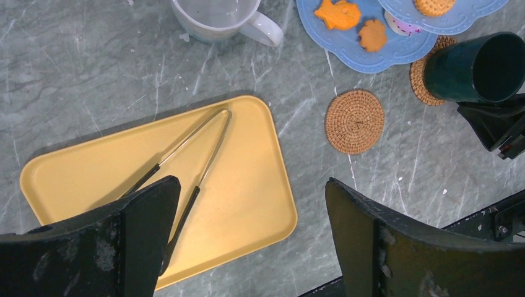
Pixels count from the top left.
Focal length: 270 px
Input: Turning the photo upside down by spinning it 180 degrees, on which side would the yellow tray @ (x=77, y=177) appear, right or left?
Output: Right
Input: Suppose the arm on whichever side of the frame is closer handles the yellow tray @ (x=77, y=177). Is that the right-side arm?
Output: No
